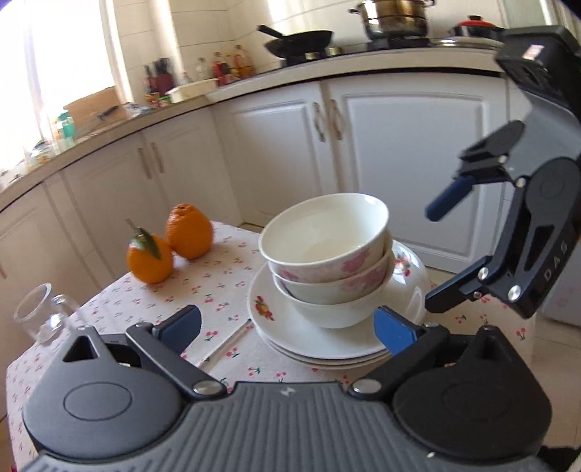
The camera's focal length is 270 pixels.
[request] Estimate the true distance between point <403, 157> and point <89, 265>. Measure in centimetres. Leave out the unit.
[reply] 122.6
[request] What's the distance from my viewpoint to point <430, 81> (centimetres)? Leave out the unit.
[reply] 55.8
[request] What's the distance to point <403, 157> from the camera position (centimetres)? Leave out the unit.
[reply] 75.3
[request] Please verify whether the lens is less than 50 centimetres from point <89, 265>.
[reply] No
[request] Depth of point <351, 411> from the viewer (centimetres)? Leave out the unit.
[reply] 4.8
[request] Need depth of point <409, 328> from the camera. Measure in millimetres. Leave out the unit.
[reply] 102
